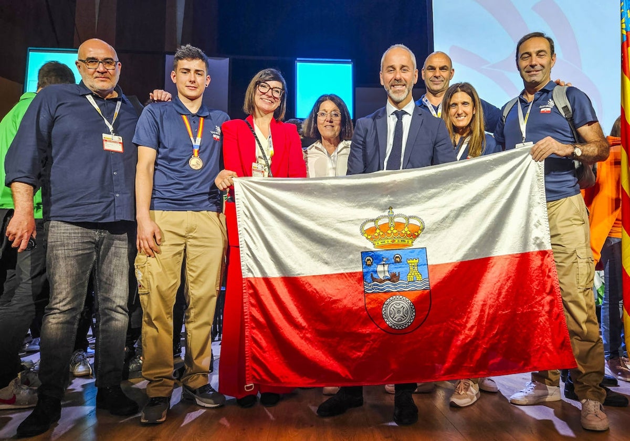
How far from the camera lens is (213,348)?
3996 mm

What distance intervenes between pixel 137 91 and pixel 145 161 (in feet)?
14.4

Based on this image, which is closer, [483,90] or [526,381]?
[526,381]

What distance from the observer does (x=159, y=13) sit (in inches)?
242

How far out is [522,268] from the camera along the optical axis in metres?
2.08

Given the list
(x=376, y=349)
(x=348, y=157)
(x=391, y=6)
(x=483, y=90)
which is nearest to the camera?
(x=376, y=349)

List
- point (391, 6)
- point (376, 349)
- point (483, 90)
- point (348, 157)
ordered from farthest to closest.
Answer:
point (391, 6) → point (483, 90) → point (348, 157) → point (376, 349)

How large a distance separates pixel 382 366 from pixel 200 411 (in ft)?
3.15

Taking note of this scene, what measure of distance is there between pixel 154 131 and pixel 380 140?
1.19 meters

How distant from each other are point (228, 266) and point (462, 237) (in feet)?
4.05

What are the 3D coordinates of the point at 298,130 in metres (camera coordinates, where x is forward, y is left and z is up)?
(3.89, 0.14, 0.79)

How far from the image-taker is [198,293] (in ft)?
7.72

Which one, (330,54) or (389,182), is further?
(330,54)

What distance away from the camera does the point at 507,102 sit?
8.75 feet

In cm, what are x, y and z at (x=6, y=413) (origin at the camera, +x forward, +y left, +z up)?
(221, 153, -96)

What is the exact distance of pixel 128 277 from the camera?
8.37 feet

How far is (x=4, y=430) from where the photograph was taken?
1979 millimetres

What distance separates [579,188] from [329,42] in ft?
15.1

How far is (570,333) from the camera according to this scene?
222cm

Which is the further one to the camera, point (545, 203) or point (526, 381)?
point (526, 381)

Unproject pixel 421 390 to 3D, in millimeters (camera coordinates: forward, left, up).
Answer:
(2545, -611, -972)

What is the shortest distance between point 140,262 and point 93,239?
266 millimetres

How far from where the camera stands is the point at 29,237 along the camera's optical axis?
2.14 m
